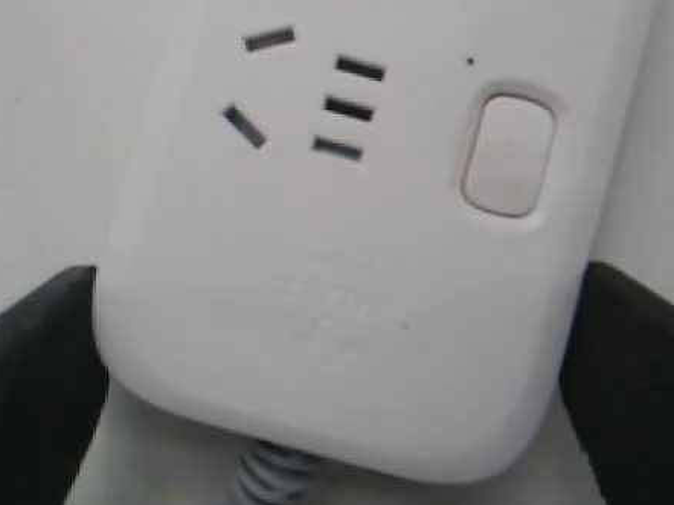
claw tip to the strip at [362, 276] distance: 0.018 metres.
